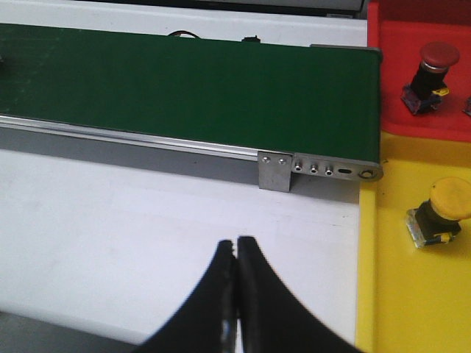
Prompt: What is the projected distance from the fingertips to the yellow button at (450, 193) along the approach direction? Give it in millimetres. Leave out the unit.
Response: 171

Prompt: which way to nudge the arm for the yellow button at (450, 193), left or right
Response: right

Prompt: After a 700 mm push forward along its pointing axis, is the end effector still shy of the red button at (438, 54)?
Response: No.

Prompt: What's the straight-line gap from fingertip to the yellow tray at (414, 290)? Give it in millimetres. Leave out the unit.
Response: 275

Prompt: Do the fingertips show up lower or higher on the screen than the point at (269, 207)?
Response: Lower.

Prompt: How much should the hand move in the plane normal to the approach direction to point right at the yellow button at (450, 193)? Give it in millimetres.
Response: 170 right and 51 down

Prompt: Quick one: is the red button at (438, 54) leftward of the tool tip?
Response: No.

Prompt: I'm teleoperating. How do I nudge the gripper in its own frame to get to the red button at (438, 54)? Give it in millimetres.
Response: 206 right, 48 up and 297 forward

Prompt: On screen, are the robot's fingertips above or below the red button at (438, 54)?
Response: Below.

